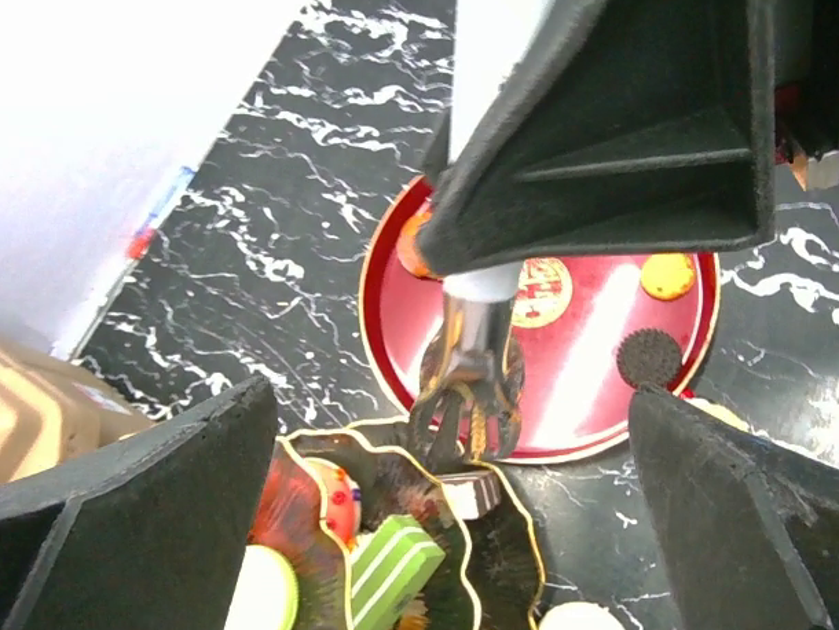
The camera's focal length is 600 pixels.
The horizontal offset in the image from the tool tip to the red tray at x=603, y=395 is 117 mm right.
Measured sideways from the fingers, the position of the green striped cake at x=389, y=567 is 37 mm left.
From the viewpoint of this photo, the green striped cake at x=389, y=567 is 332 mm away.
